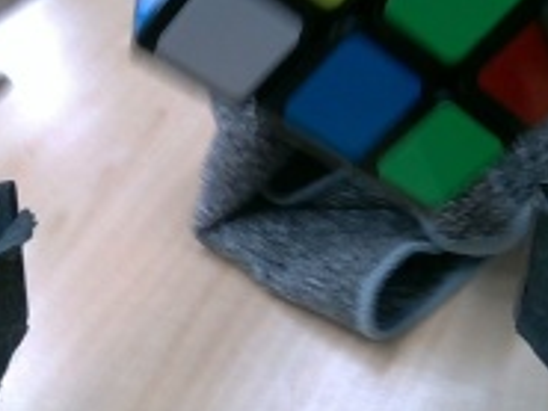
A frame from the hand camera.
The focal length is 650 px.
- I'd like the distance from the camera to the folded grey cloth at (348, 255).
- Roughly 21.6 centimetres from the viewpoint.
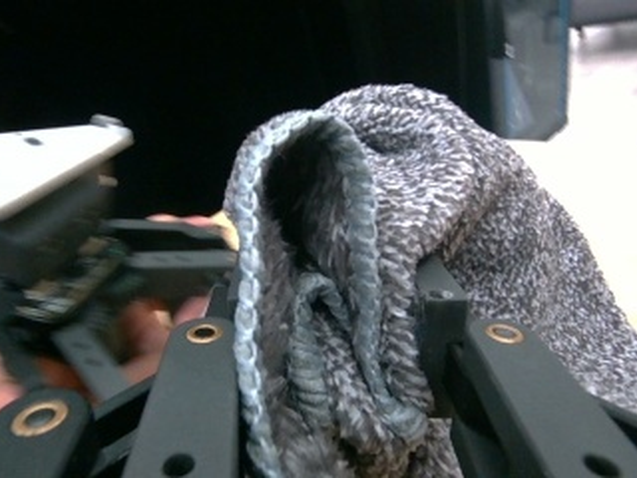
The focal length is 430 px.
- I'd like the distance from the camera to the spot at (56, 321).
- Roughly 15.8 centimetres from the viewpoint.
